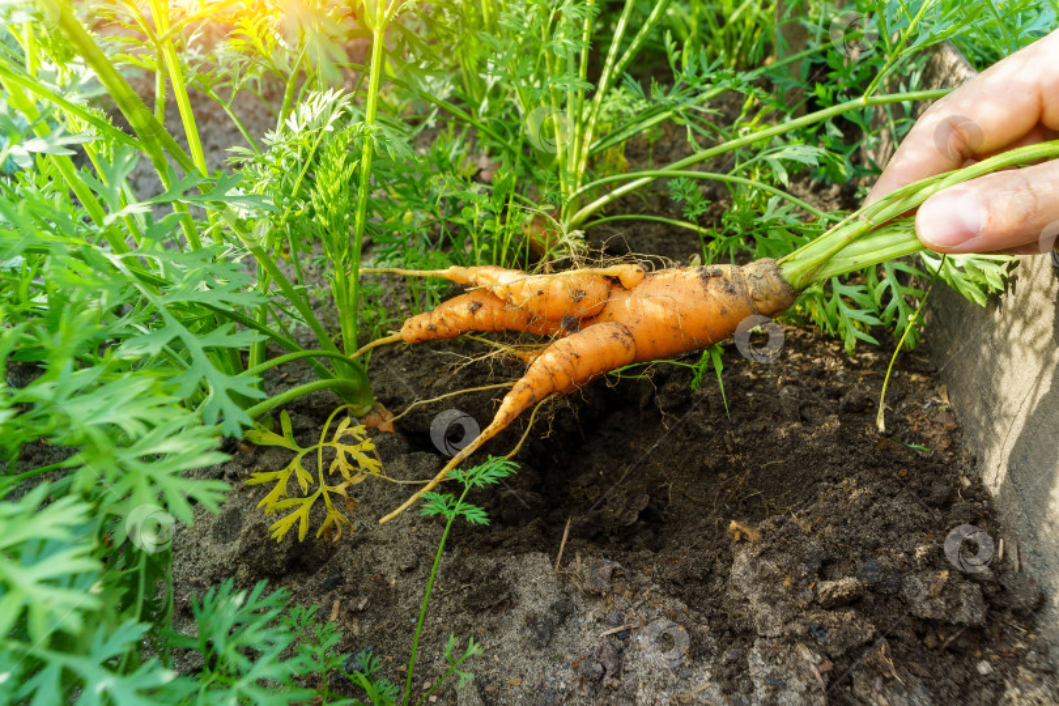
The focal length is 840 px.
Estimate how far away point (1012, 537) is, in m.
0.208
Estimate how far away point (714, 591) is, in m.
0.206
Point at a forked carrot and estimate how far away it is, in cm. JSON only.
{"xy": [599, 331], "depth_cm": 24.6}
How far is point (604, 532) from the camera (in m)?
0.226
